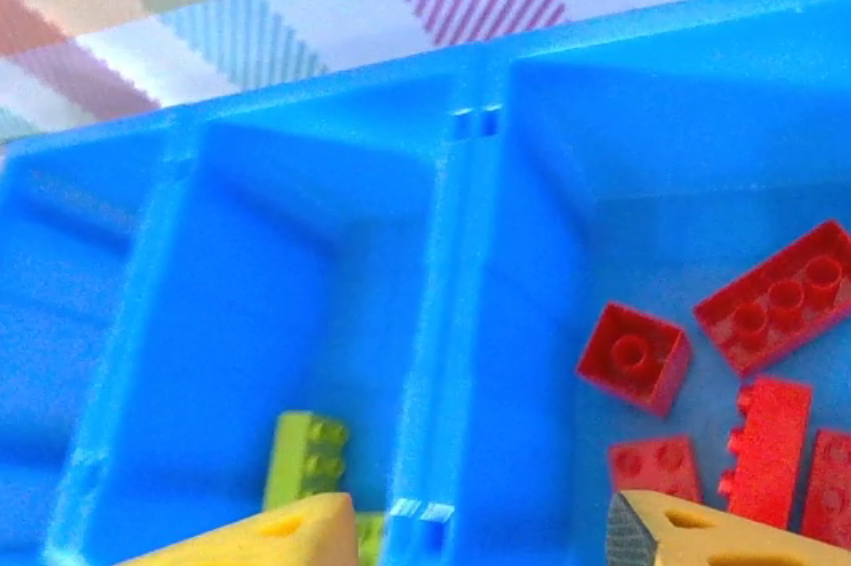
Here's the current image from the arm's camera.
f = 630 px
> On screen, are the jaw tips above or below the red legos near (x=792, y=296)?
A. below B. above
A
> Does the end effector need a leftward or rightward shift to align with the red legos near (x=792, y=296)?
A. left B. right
B
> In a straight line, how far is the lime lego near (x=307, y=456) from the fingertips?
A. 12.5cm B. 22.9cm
B
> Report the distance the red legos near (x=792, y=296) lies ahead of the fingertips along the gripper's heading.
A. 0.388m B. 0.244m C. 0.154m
C
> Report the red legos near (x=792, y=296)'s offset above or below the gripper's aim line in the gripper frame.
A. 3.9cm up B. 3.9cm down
B
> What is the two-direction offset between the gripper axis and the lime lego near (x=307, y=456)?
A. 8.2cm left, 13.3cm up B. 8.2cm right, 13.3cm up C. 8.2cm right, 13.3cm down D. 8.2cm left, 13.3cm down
D
